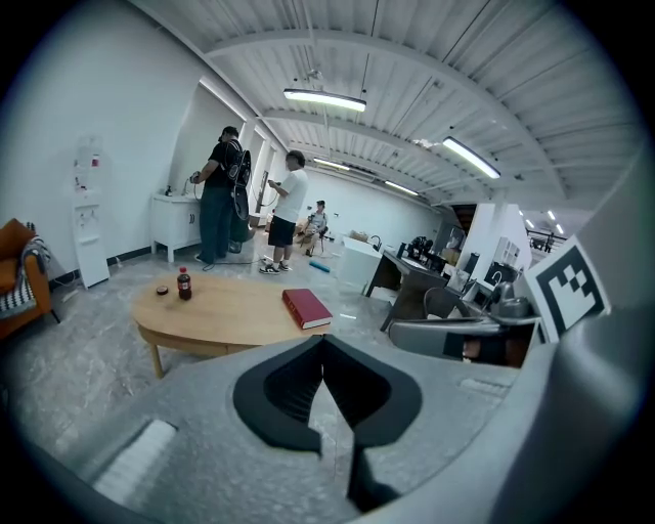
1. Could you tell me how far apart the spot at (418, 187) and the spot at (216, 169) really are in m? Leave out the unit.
5.06
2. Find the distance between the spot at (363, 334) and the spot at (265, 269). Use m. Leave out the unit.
1.48
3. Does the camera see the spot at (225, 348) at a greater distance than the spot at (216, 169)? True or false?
False
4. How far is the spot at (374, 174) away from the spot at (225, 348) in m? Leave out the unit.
5.55
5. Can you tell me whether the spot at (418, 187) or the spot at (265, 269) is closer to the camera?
spot at (265, 269)
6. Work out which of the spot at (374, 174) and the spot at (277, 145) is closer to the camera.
spot at (277, 145)
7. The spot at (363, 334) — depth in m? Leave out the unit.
1.43
